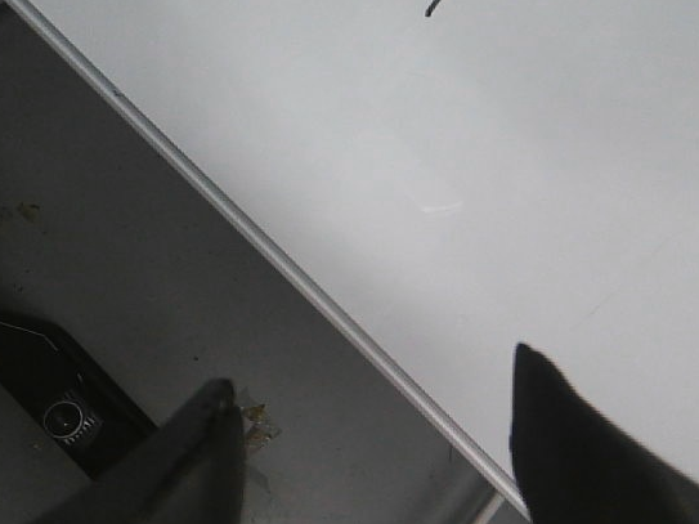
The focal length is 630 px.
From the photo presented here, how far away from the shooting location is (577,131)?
0.333 metres

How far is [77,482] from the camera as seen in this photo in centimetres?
84.3

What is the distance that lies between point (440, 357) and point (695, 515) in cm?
38.6

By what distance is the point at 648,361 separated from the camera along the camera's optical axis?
370 millimetres

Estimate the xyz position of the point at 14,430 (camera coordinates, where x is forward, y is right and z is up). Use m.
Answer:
(0.818, -0.418, -0.210)

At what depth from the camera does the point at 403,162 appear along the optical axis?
1.299 feet

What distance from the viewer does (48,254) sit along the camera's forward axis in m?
1.123

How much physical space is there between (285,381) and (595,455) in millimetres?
1078

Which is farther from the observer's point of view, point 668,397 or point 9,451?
point 9,451

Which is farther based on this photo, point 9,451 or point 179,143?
point 9,451

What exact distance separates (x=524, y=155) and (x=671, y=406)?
173 mm

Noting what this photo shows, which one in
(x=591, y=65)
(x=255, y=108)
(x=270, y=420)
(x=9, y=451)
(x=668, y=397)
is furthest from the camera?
(x=270, y=420)

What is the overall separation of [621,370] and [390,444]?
804 mm

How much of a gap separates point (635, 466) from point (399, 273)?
14.11 inches

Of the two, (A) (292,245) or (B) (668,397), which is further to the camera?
(A) (292,245)

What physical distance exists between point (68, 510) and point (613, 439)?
6.8 cm

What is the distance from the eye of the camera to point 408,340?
0.459 metres

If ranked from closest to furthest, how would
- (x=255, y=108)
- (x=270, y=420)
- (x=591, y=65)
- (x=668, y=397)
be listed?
(x=591, y=65) → (x=668, y=397) → (x=255, y=108) → (x=270, y=420)

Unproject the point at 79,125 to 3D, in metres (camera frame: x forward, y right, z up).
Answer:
(1.184, -0.496, 0.251)

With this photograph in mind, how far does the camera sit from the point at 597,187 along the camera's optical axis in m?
0.340

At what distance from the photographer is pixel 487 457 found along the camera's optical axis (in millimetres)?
468

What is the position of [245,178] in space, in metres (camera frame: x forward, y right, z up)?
(0.471, -0.077, 0.062)

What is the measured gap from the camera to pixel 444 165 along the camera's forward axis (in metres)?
0.382
